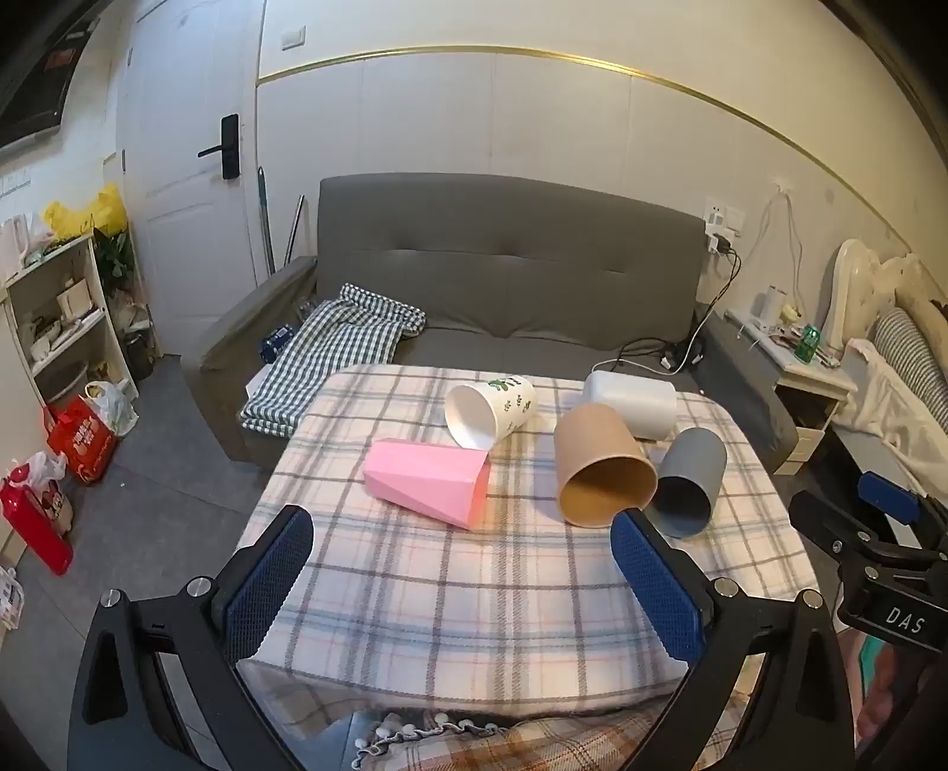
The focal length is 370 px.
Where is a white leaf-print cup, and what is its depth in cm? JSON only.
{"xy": [492, 409], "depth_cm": 33.2}
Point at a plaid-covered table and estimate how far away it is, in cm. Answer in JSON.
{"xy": [474, 593], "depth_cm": 24.8}
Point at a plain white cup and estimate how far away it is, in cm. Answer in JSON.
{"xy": [630, 403], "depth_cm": 36.0}
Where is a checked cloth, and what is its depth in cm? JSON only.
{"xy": [332, 350], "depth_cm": 80.0}
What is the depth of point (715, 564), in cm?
25.6
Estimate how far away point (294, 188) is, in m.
0.957
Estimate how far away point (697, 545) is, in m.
0.277
